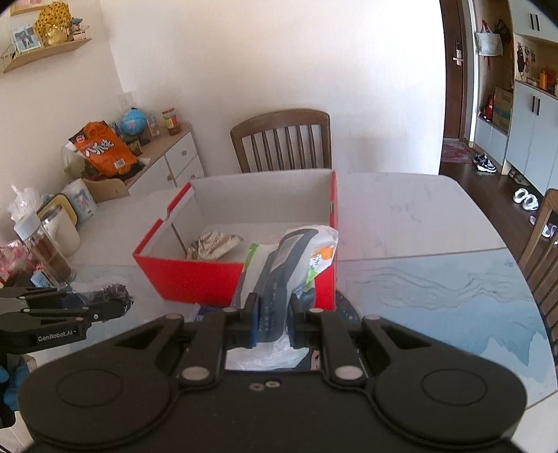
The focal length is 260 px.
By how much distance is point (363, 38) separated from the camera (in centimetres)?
81.4

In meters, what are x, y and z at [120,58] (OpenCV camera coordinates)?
(-0.800, -0.940, 0.936)

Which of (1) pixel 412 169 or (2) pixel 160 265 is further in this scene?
(1) pixel 412 169

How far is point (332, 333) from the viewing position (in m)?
0.078

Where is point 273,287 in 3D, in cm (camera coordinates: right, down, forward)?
(0.0, 2.5, 13.0)

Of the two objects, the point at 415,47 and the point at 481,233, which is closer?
the point at 481,233

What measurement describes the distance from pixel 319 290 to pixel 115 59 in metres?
1.492

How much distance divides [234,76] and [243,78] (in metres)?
0.045

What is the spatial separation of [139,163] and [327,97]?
84.2cm

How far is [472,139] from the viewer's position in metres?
2.144

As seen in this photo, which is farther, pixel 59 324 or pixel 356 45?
pixel 356 45

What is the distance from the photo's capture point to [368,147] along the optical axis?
1.165m

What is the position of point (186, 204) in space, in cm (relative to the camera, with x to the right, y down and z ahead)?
(-16.4, -6.4, 46.9)

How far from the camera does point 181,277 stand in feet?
1.096

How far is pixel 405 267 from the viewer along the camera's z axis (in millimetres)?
369

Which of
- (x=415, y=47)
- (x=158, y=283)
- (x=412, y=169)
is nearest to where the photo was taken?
(x=158, y=283)

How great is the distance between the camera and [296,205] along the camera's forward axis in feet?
1.541

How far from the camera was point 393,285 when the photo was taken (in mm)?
350

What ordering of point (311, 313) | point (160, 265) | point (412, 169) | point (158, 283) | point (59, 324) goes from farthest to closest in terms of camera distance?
point (412, 169)
point (158, 283)
point (160, 265)
point (59, 324)
point (311, 313)

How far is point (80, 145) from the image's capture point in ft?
2.159

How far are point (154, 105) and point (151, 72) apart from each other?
0.190 m

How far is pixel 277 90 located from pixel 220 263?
1.030 m

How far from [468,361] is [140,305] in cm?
46.1
